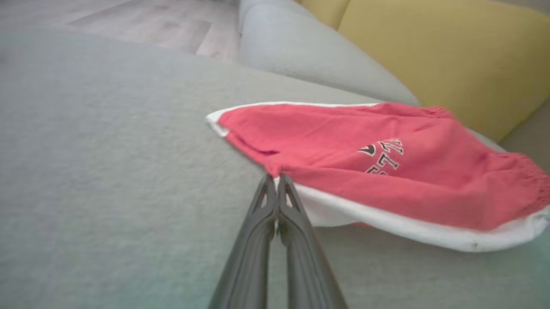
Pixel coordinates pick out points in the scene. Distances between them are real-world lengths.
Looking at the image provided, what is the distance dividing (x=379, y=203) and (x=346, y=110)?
149mm

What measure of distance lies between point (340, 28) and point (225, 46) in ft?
2.684

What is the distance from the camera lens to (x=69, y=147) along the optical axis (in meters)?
0.137

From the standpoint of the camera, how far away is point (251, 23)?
999mm

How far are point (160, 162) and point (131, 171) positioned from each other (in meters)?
0.019

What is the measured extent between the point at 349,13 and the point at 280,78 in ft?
4.422

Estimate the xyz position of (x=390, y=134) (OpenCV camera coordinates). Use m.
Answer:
(0.125, -0.032, 0.227)

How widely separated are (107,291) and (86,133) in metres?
0.114

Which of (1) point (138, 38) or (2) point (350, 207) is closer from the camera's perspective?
(2) point (350, 207)

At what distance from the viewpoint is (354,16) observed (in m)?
1.242

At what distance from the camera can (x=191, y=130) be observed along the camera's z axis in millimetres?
180

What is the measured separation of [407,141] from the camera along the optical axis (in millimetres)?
170

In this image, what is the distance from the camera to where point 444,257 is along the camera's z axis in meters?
0.166

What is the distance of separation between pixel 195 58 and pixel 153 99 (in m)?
0.143

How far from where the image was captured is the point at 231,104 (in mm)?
227

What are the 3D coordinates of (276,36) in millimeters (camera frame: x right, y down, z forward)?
(3, -426, 693)

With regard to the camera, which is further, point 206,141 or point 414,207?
point 206,141

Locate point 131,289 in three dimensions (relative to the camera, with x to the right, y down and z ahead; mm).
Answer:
(-69, 61, 99)

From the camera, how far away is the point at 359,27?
1170 mm

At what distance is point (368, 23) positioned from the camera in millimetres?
1100

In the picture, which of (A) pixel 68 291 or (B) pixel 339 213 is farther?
(B) pixel 339 213

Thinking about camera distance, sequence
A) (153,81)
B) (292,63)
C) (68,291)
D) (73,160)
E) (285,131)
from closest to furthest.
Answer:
(68,291), (73,160), (285,131), (153,81), (292,63)

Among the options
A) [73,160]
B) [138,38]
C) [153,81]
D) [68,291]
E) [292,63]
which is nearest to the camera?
[68,291]
